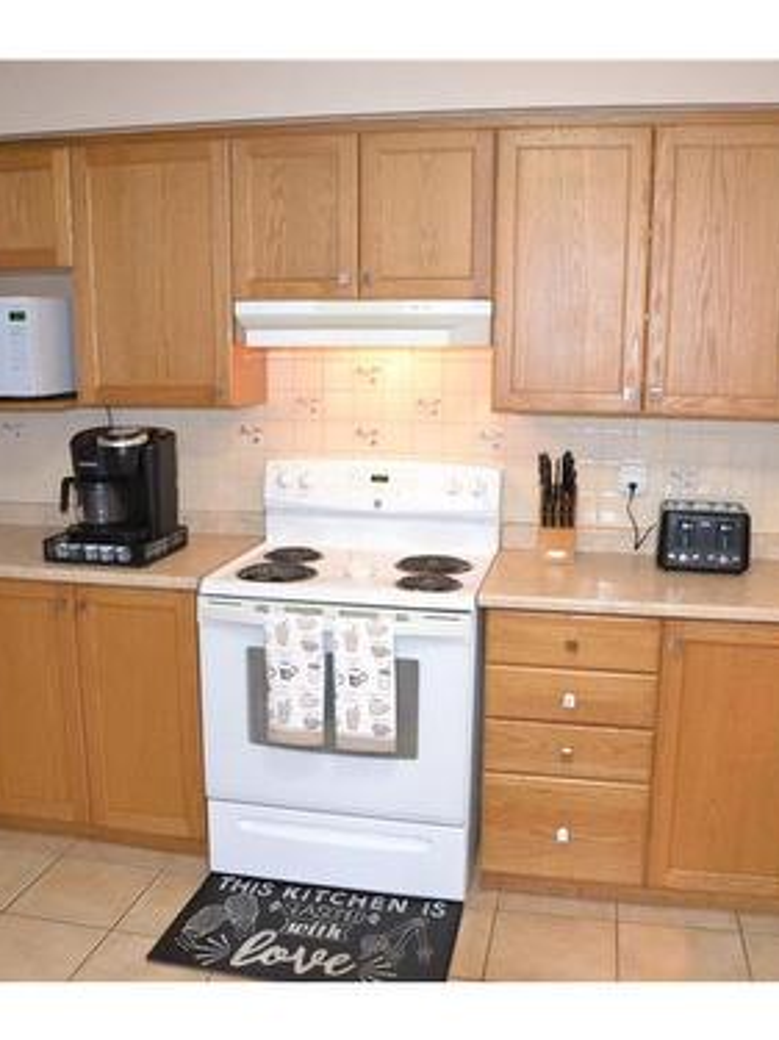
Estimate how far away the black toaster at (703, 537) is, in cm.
252.9
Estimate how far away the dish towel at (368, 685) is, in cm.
231.2
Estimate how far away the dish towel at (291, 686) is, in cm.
235.0
